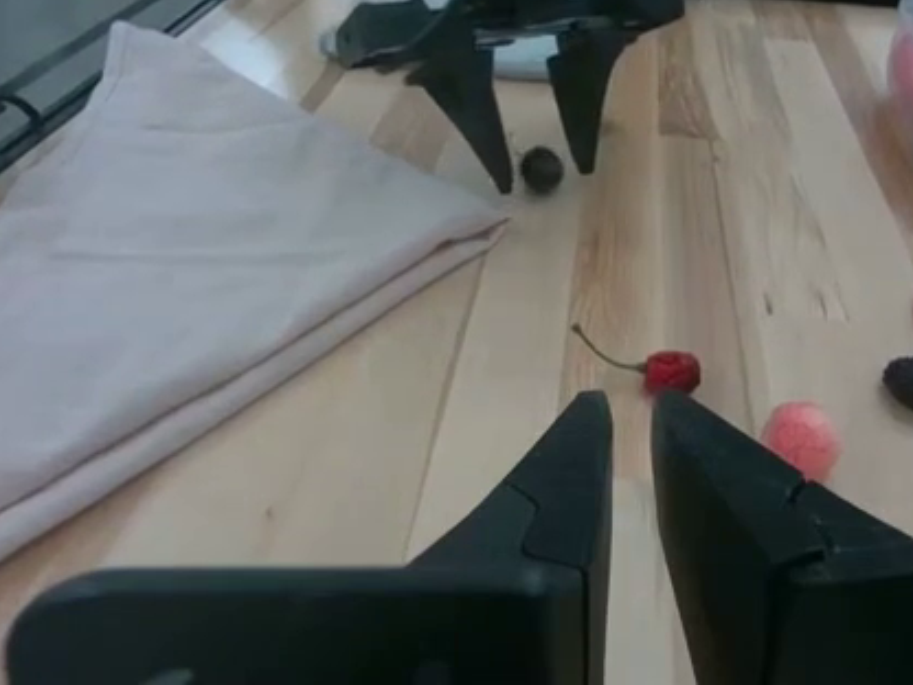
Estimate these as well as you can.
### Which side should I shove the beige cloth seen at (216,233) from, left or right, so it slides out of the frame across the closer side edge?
right

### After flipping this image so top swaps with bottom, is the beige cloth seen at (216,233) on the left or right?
left

